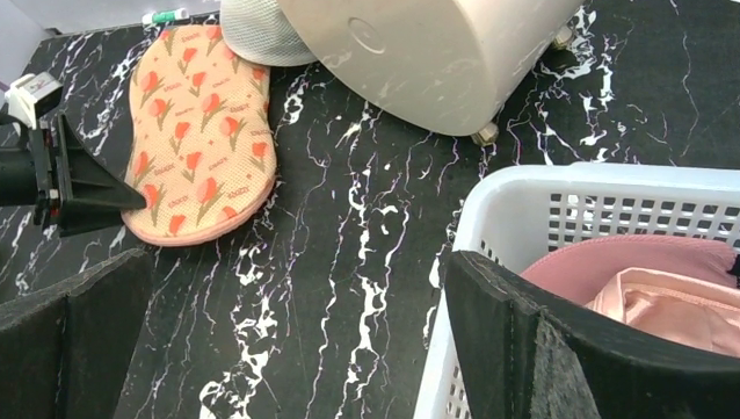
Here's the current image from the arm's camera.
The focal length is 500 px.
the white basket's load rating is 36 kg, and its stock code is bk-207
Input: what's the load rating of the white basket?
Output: 36 kg
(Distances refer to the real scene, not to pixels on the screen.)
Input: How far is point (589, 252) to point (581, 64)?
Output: 0.224 metres
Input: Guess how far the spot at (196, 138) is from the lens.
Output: 0.529 metres
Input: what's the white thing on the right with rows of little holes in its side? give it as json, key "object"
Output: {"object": "basket"}
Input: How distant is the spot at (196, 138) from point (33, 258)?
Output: 0.272 metres
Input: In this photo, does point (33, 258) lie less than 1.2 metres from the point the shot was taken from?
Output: yes
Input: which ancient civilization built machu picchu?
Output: the inca
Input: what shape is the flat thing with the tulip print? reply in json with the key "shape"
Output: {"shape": "elongated with rounded ends"}
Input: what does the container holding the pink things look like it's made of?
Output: white plastic
